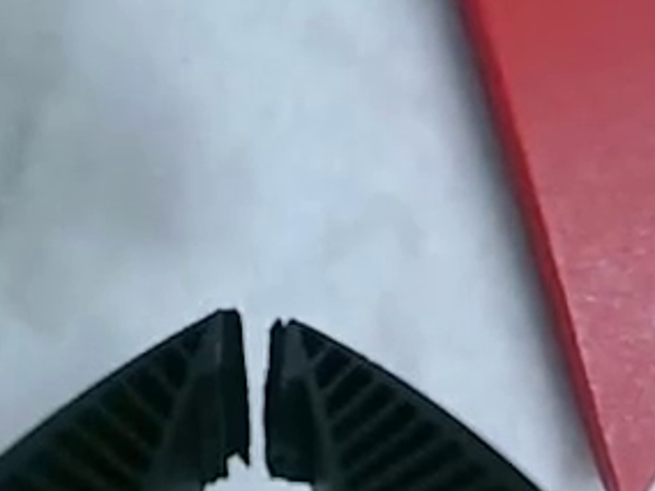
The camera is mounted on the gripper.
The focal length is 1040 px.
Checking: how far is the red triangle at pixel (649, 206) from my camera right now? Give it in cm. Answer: Around 14.0cm.
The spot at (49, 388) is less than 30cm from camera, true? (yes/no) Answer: Yes.
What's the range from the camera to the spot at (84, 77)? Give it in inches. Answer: Somewhere near 5.5in.
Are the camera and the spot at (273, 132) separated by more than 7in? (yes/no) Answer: No.
